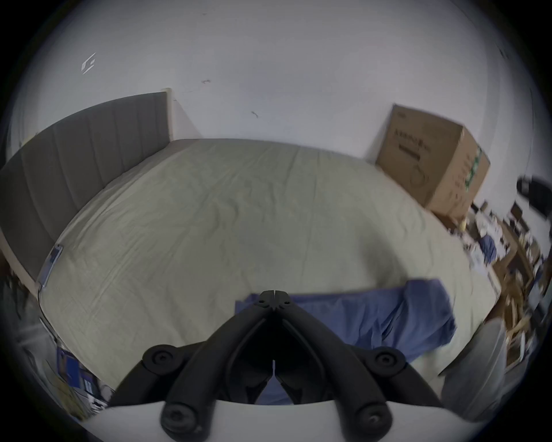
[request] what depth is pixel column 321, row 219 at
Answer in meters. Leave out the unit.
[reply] 0.402
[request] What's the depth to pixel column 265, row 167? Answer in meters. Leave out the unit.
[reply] 0.606
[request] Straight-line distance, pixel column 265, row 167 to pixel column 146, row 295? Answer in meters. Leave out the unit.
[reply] 0.554
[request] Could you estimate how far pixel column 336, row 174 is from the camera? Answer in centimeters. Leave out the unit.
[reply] 66.3
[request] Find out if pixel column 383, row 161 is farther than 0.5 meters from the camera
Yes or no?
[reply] Yes
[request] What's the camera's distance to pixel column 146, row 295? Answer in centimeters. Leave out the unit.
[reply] 19.6
